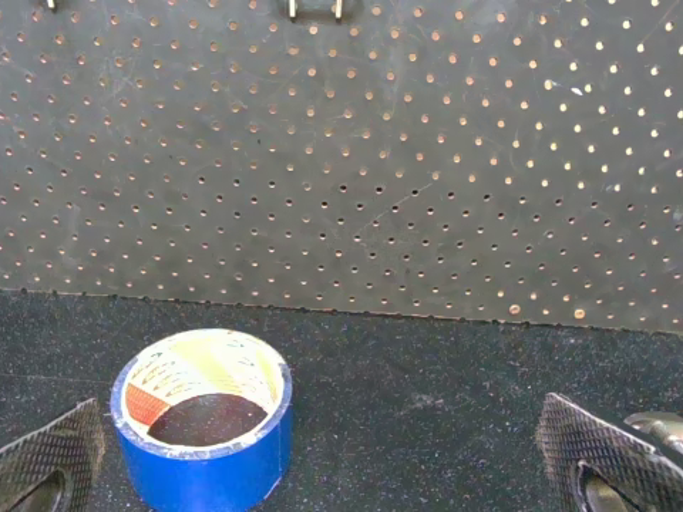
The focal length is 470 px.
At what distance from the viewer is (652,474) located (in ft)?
0.229

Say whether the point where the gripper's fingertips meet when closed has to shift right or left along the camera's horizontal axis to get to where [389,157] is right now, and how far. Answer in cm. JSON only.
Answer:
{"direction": "right", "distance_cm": 3.7}

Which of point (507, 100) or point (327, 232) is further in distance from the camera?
point (327, 232)

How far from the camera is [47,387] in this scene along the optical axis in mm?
292

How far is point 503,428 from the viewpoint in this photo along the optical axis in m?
0.290

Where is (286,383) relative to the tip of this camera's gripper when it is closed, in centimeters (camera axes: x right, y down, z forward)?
(-2.5, 3.6, 14.7)

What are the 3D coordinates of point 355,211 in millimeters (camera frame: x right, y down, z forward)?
(10, -33, 344)

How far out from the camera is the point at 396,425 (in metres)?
0.286

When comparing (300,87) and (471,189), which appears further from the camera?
(471,189)

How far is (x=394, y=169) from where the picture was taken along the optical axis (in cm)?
33.2

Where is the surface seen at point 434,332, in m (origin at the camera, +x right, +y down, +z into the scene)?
(0.073, 0.060, 0.367)

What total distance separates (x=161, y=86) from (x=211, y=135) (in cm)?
4.5

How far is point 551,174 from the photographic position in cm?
33.3

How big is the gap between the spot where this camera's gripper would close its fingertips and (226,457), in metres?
0.132

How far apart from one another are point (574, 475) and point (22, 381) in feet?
1.077

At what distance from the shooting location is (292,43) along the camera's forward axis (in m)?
0.299

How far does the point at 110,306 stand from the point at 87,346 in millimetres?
47

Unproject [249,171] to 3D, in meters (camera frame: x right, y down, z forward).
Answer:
(-0.066, -0.061, 0.333)

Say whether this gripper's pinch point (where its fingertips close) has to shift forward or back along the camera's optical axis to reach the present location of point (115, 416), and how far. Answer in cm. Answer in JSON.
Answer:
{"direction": "forward", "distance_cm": 12.1}

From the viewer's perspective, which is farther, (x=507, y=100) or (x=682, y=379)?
(x=682, y=379)

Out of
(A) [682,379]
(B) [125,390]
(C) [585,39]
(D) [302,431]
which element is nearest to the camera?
(B) [125,390]

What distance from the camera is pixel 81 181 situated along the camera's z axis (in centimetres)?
33.8

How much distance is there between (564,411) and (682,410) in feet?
0.966

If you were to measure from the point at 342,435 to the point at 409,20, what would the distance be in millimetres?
258

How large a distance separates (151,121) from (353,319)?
0.689 ft

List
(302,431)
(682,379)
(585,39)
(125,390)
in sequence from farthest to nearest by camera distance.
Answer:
(682,379)
(585,39)
(302,431)
(125,390)

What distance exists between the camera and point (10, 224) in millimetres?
353
